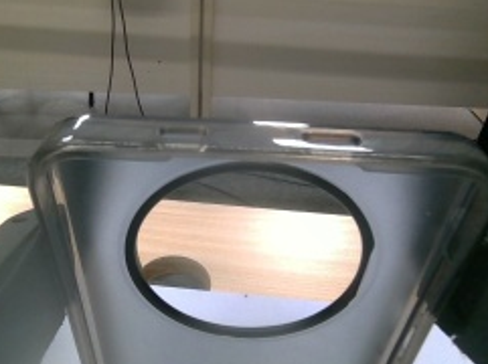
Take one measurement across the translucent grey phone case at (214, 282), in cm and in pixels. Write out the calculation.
True size ≈ 6.9 cm
Endpoints: (62, 277), (448, 290)
Apparent size = √((448 − 62)² + (290 − 277)²) = 386 px
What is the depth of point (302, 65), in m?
1.318
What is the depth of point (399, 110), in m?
1.574
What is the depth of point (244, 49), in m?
1.295
